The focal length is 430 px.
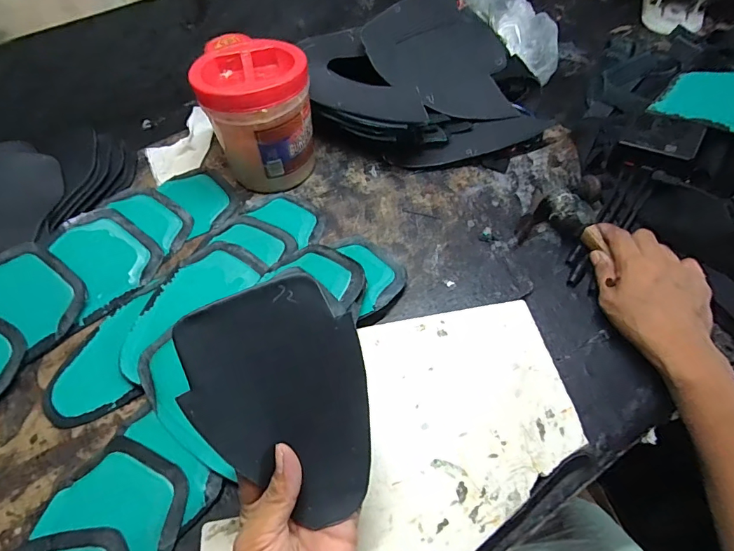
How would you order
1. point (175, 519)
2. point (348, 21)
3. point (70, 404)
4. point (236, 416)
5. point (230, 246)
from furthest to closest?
point (348, 21) > point (230, 246) > point (70, 404) > point (175, 519) > point (236, 416)

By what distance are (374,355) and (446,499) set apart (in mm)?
124

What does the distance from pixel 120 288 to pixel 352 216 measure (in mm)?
265

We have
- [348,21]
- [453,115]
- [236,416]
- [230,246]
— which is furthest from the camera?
[348,21]

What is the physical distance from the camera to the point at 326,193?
522mm

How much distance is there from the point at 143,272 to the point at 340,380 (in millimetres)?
310

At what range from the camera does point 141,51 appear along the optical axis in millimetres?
547

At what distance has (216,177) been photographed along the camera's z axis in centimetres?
54.5

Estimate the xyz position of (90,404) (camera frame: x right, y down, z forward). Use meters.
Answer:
(-0.253, 0.117, 0.386)

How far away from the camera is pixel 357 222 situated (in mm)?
495

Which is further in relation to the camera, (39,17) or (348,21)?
(348,21)

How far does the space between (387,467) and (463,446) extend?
0.202ft

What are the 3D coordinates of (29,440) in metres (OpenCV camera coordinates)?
(-0.300, 0.146, 0.374)

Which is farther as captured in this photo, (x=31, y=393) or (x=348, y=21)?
(x=348, y=21)

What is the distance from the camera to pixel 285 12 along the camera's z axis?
0.602 meters

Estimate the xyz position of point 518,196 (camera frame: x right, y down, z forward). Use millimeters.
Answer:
(178, -93, 508)

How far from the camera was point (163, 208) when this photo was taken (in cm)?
49.5

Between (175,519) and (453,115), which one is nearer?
(175,519)

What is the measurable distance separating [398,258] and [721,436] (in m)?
0.299

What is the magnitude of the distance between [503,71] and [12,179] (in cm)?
61.5

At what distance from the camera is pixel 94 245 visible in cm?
45.5

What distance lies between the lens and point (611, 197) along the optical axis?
1.595 ft

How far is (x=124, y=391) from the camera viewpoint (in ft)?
1.272
